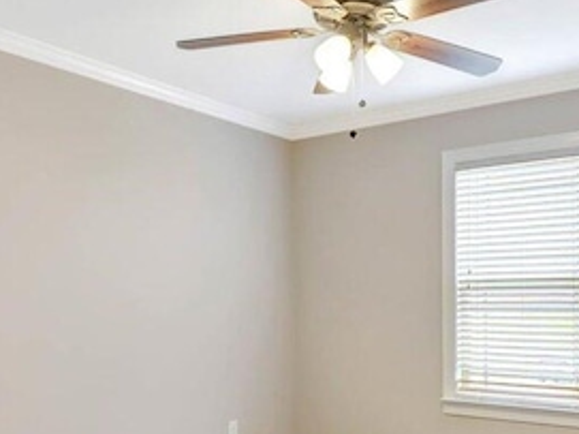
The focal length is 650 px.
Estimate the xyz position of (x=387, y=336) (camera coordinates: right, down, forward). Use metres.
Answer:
(0.67, 0.82, 4.30)

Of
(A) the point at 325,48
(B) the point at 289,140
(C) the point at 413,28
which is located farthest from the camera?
(B) the point at 289,140

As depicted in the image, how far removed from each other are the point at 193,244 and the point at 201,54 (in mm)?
1181

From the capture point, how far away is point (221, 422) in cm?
413

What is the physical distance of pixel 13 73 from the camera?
3.37 meters

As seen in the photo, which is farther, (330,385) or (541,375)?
(330,385)

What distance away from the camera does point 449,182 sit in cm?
411

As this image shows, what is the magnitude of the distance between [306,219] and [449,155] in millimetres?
1181

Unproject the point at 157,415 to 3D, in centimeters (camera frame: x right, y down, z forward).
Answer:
(-76, 117, 377)

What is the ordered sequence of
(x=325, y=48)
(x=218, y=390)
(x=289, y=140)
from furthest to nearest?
(x=289, y=140), (x=218, y=390), (x=325, y=48)

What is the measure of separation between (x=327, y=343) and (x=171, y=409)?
1.25 m

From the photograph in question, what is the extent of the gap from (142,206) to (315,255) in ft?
4.54

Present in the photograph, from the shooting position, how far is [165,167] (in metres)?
4.01

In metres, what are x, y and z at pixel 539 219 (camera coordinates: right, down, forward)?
(1.48, 0.02, 3.75)

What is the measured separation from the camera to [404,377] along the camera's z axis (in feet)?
13.7

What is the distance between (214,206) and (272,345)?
1080 millimetres

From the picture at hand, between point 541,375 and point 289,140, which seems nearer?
point 541,375

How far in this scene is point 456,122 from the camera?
414cm

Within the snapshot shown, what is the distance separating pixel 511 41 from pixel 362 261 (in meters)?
1.80

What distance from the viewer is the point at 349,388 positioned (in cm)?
444

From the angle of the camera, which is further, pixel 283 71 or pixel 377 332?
pixel 377 332

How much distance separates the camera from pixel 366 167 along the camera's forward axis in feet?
14.8

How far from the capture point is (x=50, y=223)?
3.42m
